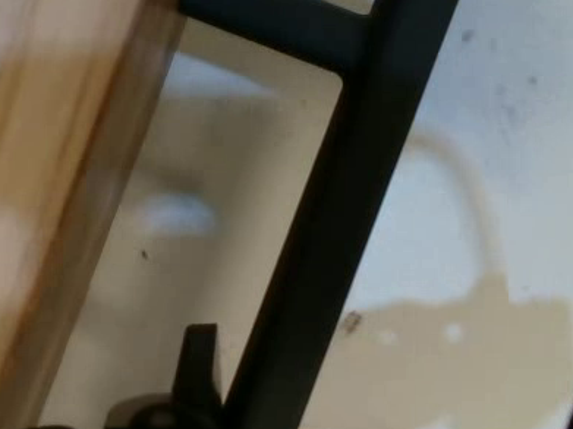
Can you tell me whether the point at 321,309 or the point at 229,365 is closer to the camera?
point at 321,309
Can you tell how far the handle near 370,179 is from the camera? Answer in centimeters. Digits only.
19
Distance of the point at 572,267 from the lens? Answer in centimeters. Digits only.
26
Report the point-to-point distance between the point at 59,372 and the handle near 370,179. Answer in centimeters. Digits only.
11
Range to the point at 551,24? Answer in centimeters. Digits only.
26
I want to know how far the point at 277,252 is from the camera. Answer in centimeters. Digits only.
25
Find the distance between the point at 59,372 and the camera. Answer in centimeters. Digits only.
25
The point at 252,117 — depth? Answer in centimeters. Digits only.
25
